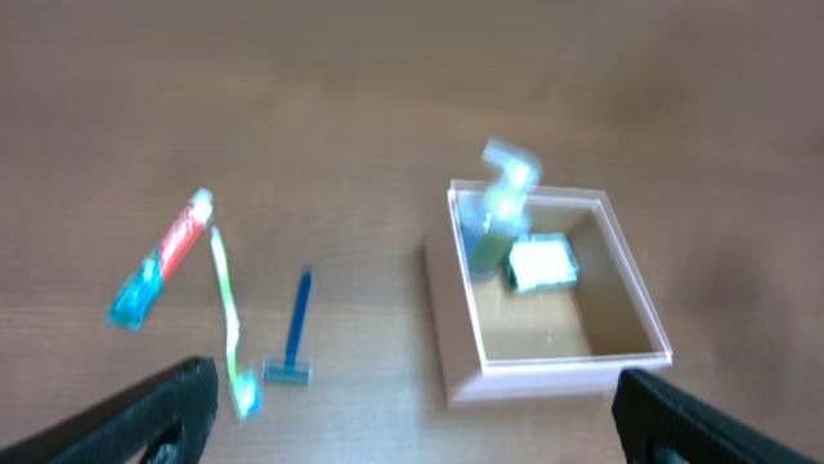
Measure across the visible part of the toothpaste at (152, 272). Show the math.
Real size ≈ 17.0 cm
Edge pixels: (118, 326), (206, 190)
Size in pixels = √((206 - 118)² + (326 - 190)²) = 162 px
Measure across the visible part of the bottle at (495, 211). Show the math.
Real size ≈ 7.2 cm
Edge pixels: (465, 197), (528, 228)
Size in pixels = √((528 - 465)² + (228 - 197)²) = 70 px
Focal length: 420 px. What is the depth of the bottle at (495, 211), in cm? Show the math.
Distance = focal length × real size / size in pixels = 420 × 7.2 / 70 = 43.2 cm
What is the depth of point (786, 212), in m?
0.72
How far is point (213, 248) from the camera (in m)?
0.44
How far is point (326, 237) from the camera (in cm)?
48.5
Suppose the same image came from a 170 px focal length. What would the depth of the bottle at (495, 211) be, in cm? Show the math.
Distance = focal length × real size / size in pixels = 170 × 7.2 / 70 = 17.5 cm
